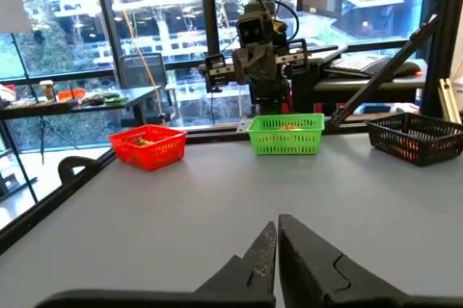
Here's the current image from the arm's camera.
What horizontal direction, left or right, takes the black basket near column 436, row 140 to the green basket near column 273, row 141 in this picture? left
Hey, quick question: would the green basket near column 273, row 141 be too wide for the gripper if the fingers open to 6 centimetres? yes
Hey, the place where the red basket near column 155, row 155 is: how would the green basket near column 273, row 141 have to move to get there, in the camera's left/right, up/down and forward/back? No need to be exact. 24 centimetres to the left / 3 centimetres down / 0 centimetres back
